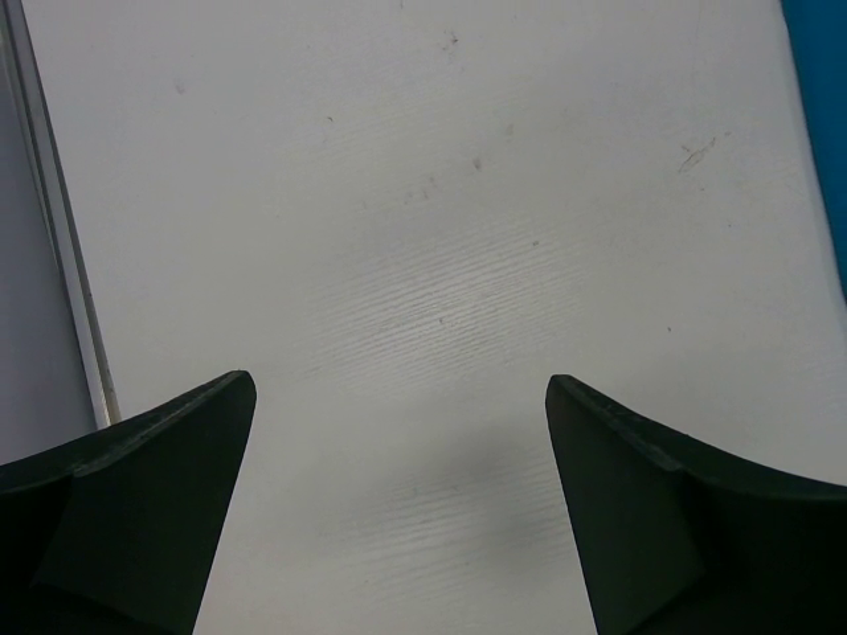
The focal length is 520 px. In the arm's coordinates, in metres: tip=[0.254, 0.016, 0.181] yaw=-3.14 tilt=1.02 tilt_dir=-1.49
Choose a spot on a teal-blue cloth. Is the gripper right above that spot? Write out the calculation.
Teal-blue cloth: pixel (815, 23)
Where the gripper would land: (443, 391)
Gap right in the picture ~ 0.219 m
Gap up in the picture ~ 0.213 m
Picture right, in the arm's axes = (cos(yaw), sin(yaw)) = (cos(-3.14), sin(-3.14)) = (-1.000, -0.002)
Picture up, in the arm's axes = (-sin(yaw), cos(yaw)) = (0.002, -1.000)
Move = gap right * picture right + gap up * picture up = 0.219 * (-1.000, -0.002) + 0.213 * (0.002, -1.000) = (-0.219, -0.213) m
New position = tip + move = (0.254, 0.016) + (-0.219, -0.213) = (0.035, -0.197) m
Length of the move = sqrt((-0.219)**2 + (-0.213)**2) = 0.305 m
Lined up (within 0.02 m)? 0.305 >= 0.02, so no
